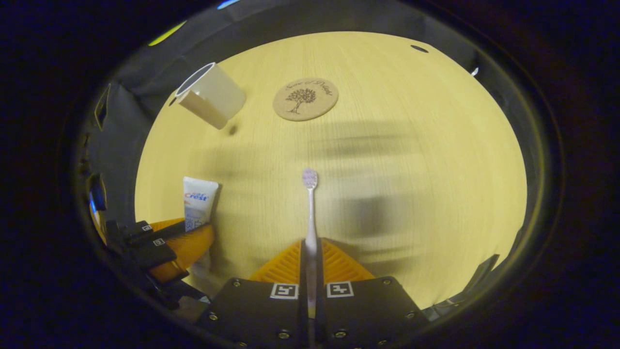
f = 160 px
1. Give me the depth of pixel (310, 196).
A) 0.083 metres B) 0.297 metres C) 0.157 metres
C
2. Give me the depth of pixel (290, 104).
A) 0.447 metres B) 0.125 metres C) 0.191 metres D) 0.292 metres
C
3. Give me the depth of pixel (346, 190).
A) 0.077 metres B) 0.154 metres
B
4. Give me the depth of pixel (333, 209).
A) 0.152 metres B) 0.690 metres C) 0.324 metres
A
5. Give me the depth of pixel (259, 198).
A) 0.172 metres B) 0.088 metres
A
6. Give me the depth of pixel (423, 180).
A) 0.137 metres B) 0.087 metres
A
